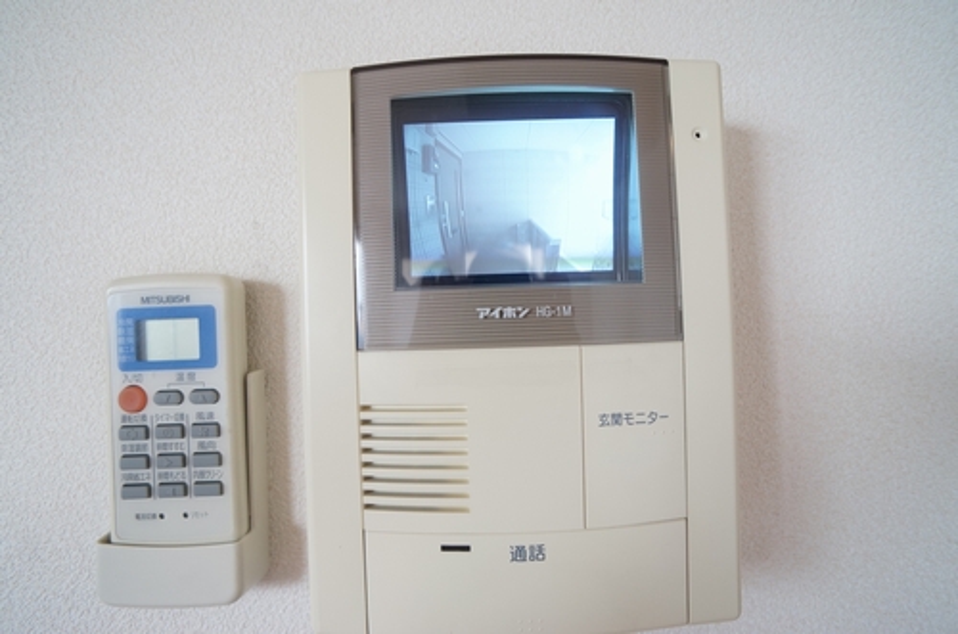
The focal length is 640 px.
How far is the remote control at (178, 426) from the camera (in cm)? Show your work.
Edge pixels: (176, 275), (180, 545)
True size across the line of sight ~ 12.0 cm
Size in the image = sqrt((180 - 176)**2 + (545 - 275)**2) = 270 px
Depth = focal length * true size / size in the image = 640 * 12.0 / 270 = 28.4 cm
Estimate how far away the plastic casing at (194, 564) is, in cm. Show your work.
Edge pixels: (250, 372), (250, 588)
True size across the line of sight ~ 9.8 cm
Size in the image = 588 - 372 = 216 px
Depth = focal length * true size / size in the image = 640 * 9.8 / 216 = 29.0 cm
